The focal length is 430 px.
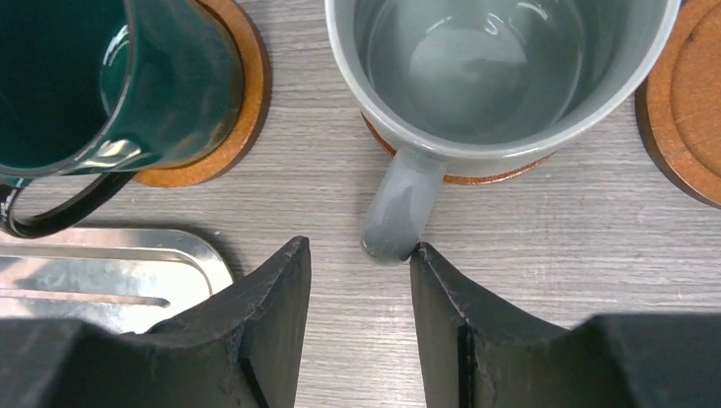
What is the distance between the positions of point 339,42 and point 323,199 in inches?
4.58

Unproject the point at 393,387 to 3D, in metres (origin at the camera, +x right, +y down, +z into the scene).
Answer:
(0.017, 0.096, 0.222)

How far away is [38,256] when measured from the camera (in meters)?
0.25

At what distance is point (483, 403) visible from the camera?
0.199 ft

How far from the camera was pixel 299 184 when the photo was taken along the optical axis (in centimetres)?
22.2

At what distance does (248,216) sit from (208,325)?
6.16 inches

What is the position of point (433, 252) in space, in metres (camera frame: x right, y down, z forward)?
(0.022, 0.015, 0.130)

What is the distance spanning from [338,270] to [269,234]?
0.136 ft

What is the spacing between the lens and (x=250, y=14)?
0.22 metres

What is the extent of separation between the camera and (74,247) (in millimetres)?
250

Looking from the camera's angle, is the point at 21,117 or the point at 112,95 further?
the point at 112,95

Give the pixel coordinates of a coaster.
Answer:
(468,180)

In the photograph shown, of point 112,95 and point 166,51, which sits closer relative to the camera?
point 166,51

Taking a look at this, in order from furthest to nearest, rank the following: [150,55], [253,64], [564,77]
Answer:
[253,64]
[564,77]
[150,55]

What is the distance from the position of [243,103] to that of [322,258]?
3.45 inches

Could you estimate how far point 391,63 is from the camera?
0.650 ft

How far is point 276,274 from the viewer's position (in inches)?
4.26

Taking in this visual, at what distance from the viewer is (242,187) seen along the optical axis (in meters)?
0.23
